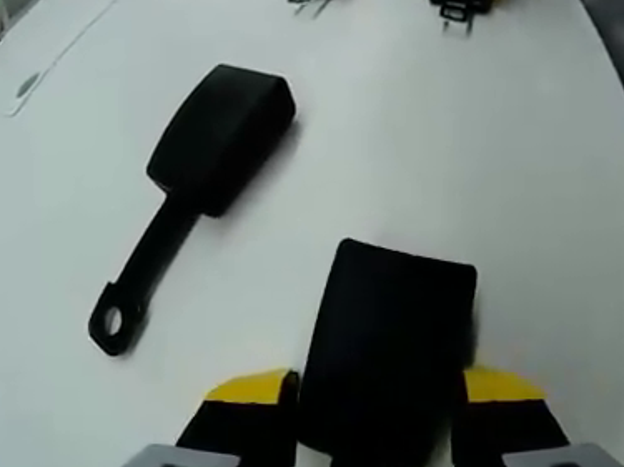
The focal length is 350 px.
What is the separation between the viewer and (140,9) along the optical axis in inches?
12.41

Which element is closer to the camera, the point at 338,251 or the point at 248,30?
the point at 338,251

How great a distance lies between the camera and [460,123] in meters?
0.172

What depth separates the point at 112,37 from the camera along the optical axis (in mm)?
295

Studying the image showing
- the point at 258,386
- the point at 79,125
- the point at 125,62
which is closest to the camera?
the point at 258,386

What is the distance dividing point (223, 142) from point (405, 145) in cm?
9.1

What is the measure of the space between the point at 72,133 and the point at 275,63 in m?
0.177

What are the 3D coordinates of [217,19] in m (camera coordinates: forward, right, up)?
(0.263, -0.092, 0.185)

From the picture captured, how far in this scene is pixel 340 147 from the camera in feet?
0.583

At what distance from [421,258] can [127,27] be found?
38.5 cm

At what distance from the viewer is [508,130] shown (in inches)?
6.51

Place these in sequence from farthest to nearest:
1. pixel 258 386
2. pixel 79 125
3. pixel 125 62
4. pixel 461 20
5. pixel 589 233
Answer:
pixel 125 62 > pixel 79 125 > pixel 461 20 > pixel 589 233 > pixel 258 386

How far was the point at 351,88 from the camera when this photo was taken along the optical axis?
7.68 inches

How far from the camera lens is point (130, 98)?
232 mm

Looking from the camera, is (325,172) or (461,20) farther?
(461,20)

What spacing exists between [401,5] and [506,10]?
92 mm

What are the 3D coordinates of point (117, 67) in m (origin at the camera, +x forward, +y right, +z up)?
(0.260, -0.185, 0.143)

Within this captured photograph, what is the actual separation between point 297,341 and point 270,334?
0.038 feet

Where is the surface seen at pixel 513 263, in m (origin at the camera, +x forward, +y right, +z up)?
(0.136, 0.087, -0.015)

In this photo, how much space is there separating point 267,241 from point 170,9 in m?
0.300

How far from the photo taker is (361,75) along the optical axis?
0.199 metres

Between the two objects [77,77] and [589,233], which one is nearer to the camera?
[589,233]

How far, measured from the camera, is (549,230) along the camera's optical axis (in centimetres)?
13.8
